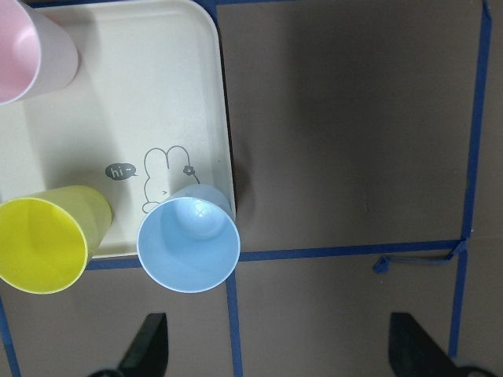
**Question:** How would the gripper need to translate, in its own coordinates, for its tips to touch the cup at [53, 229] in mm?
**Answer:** left: 191, up: 4, forward: 162

